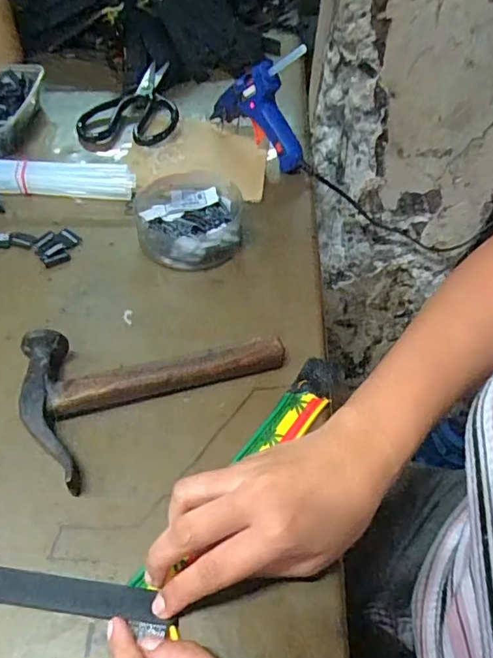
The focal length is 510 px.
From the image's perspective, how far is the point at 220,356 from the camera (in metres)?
0.37

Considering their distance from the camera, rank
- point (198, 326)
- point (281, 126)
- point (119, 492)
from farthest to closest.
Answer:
point (281, 126) > point (198, 326) > point (119, 492)

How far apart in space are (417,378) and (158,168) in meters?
0.39

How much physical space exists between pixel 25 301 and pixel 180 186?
0.18 metres

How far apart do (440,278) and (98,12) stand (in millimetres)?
663

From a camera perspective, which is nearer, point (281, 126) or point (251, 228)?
point (251, 228)

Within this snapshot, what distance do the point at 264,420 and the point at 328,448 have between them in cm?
7.0

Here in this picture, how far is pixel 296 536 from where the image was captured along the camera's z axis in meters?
0.25

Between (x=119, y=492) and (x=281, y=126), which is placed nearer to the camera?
(x=119, y=492)

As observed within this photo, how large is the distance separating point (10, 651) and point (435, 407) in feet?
0.90

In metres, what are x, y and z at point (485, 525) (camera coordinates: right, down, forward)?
(0.100, 0.083, 0.214)

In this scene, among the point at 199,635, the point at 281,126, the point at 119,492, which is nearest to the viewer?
the point at 199,635

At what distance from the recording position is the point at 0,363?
0.38 metres

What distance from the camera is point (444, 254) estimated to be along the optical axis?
2.103 ft

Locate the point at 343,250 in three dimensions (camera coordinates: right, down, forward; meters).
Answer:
(0.124, -0.099, 0.658)

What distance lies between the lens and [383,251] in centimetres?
64.8

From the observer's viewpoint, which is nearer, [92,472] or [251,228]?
[92,472]

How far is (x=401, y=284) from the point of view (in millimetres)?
689

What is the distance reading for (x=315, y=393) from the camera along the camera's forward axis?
1.199 feet

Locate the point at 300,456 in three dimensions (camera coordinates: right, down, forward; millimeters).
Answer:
(30, 71, 281)

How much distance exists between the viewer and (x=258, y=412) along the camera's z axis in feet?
1.18

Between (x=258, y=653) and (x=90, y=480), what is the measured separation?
14.1 cm

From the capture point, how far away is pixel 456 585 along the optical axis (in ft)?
0.94
